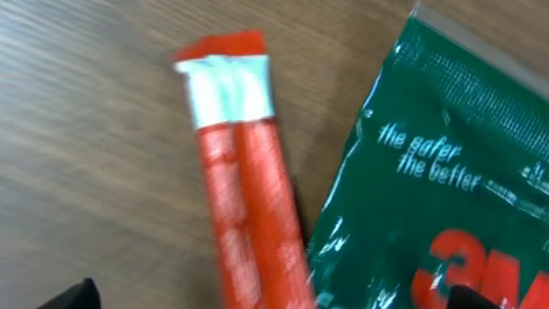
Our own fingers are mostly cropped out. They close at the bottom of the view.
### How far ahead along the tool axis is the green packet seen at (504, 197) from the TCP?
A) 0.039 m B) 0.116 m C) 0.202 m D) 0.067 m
D

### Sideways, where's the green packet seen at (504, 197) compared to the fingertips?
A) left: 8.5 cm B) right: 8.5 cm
B

